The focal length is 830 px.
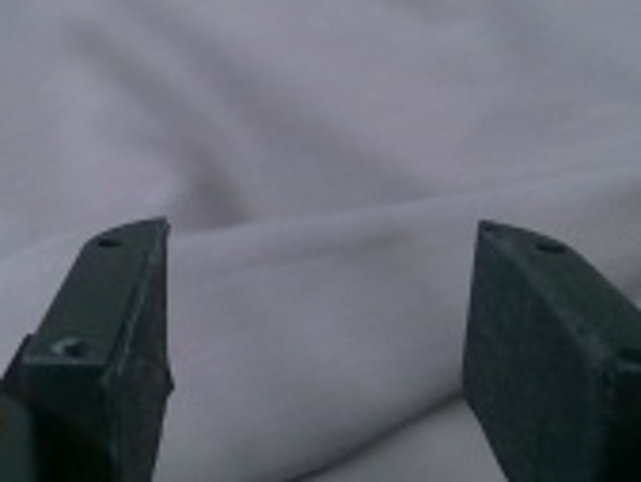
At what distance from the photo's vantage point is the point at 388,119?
20.9 centimetres

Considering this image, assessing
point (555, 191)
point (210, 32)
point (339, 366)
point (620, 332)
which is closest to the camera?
point (620, 332)

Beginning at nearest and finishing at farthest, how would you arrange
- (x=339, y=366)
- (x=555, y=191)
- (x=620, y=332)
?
(x=620, y=332) < (x=339, y=366) < (x=555, y=191)

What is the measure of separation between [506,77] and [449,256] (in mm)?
55

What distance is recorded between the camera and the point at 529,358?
8.8 centimetres

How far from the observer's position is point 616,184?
0.198 metres

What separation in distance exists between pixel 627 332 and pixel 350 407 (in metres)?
0.099

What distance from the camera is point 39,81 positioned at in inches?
8.55

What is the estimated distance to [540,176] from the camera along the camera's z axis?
200 mm

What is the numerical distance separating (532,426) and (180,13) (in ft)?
0.574

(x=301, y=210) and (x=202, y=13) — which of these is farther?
(x=202, y=13)

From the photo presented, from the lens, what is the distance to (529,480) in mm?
88

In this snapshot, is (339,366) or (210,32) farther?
(210,32)

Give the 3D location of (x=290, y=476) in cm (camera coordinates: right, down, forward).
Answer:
(-0.6, 4.7, 16.4)

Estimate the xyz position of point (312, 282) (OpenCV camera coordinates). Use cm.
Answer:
(-0.2, 0.9, 18.6)

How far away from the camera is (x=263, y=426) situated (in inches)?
6.66

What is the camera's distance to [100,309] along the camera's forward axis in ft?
0.263

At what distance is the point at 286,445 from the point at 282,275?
0.039 m

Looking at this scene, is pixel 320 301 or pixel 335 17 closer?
pixel 320 301

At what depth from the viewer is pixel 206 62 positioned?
0.219 m

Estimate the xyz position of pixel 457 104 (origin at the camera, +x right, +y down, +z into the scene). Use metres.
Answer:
(0.034, -0.034, 0.211)

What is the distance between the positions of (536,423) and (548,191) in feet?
0.391
